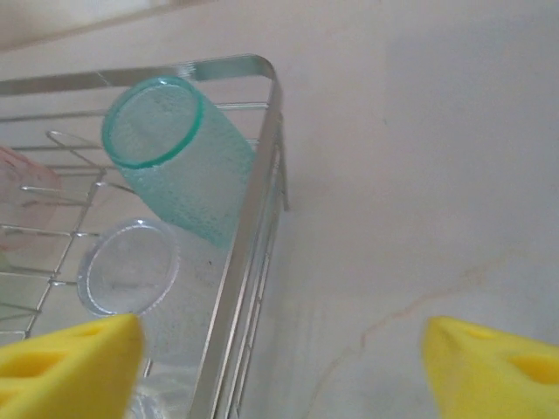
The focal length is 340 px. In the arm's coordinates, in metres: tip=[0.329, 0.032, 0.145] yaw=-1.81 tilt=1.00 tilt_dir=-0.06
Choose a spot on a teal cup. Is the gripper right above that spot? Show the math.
Teal cup: pixel (175, 166)
Where the gripper would land: (339, 369)
Offset right in the picture: about -0.056 m
Offset up in the picture: about 0.077 m
Picture right, in the arm's axes = (cos(yaw), sin(yaw)) = (cos(-1.81), sin(-1.81)) = (-0.237, -0.972)
Picture up, in the arm's axes = (-sin(yaw), cos(yaw)) = (0.972, -0.237)
Move = offset right * picture right + offset up * picture up = -0.056 * (-0.237, -0.972) + 0.077 * (0.972, -0.237) = (0.088, 0.036) m
New position = tip + move = (0.329, 0.032) + (0.088, 0.036) = (0.417, 0.068) m
Distance to move = sqrt(0.088^2 + 0.036^2) = 0.095 m
Lined up (within 0.02 m)? 0.095 >= 0.02, so no
